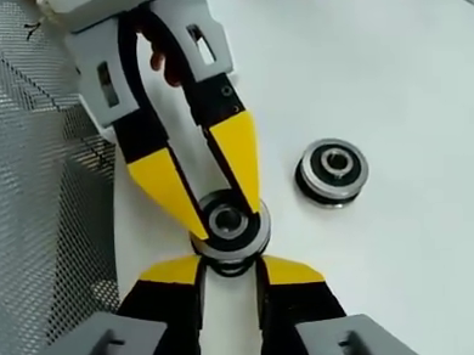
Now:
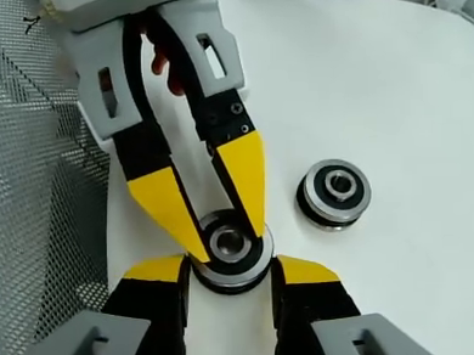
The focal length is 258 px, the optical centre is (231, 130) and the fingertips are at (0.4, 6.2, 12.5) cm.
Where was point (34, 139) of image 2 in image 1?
[41, 139]
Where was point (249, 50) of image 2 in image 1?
[245, 40]
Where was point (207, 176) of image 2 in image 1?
[205, 160]
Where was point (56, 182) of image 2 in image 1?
[64, 179]
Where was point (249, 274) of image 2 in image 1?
[248, 250]
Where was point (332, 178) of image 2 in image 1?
[328, 156]
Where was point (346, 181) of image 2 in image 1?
[343, 159]
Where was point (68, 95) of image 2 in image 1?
[72, 96]
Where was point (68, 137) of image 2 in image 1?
[74, 136]
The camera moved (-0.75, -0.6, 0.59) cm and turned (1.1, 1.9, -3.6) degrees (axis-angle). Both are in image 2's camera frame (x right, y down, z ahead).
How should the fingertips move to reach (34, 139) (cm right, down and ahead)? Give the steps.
In image 1: (41, 139)
Lens distortion: too large to triangulate
Depth ~ 14.8 cm
Right of the camera ~ -14.4 cm
Down from the camera ~ 0.6 cm
Offset = (right, down, depth) - fingertips = (-14.4, 0.6, 14.8) - (0.4, 6.2, 12.5) = (-14.8, -5.6, 2.3) cm
Between the fingers? no
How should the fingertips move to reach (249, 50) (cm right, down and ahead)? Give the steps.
In image 1: (245, 40)
Lens distortion: small
Corrected for the turn = (245, 40) rotated by (-1.1, -1.9, 3.6) degrees = (242, 46)
Disparity in x = 242 - 249 = -7 px, too small to triangulate
Depth ~ 29.3 cm
Right of the camera ~ 2.1 cm
Down from the camera ~ -9.4 cm
Offset = (right, down, depth) - fingertips = (2.1, -9.4, 29.3) - (0.4, 6.2, 12.5) = (1.7, -15.6, 16.8) cm
Between the fingers? no
